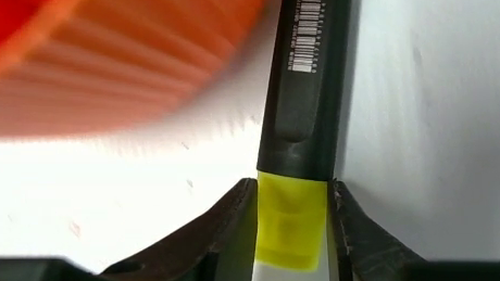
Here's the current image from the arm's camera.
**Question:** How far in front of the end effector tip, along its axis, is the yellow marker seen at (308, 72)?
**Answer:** approx. 0.026 m

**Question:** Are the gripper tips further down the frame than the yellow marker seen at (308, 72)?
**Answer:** yes

